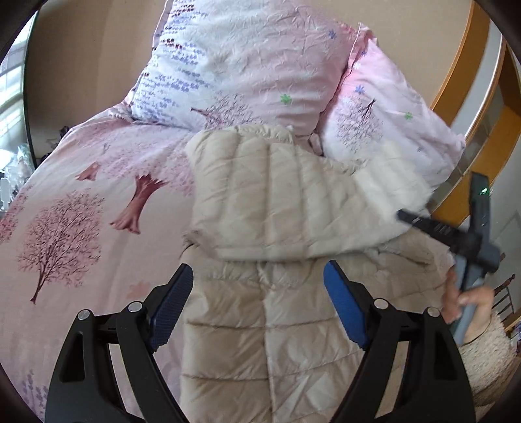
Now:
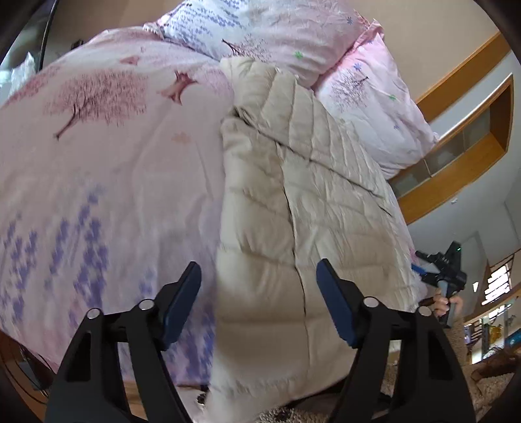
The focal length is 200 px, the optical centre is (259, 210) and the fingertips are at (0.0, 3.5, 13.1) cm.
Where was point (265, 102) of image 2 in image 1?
[224, 205]
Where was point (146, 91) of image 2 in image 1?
[100, 225]
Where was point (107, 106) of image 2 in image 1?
[65, 259]
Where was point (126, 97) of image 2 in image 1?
[81, 240]
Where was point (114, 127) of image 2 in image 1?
[73, 288]
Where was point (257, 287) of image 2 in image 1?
out of view
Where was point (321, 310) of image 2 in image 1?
out of view
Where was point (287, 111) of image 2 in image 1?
[259, 202]
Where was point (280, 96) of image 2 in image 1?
[246, 181]
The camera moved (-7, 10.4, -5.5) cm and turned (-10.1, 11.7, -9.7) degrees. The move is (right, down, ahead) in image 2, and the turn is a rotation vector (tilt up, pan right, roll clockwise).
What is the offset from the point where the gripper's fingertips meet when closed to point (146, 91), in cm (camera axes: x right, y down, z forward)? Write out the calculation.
Same point in image 1: (100, 225)
Lens distortion: too large to triangulate
Estimated depth ≈ 18.9 cm
Right of the camera ≈ -14.4 cm
Down from the camera ≈ -14.9 cm
From the fingertips = (right, down, depth) - fingertips = (-14.4, -14.9, 18.9) - (0.0, 3.5, 13.1) = (-14.4, -18.4, 5.8) cm
Between the fingers? no
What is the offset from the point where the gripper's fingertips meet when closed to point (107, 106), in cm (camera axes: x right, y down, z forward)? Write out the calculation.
Same point in image 1: (65, 259)
Lens distortion: too large to triangulate
Estimated depth ≈ 14.5 cm
Right of the camera ≈ -16.3 cm
Down from the camera ≈ -11.1 cm
From the fingertips = (right, down, depth) - fingertips = (-16.3, -11.1, 14.5) - (0.0, 3.5, 13.1) = (-16.3, -14.6, 1.4) cm
Between the fingers? no
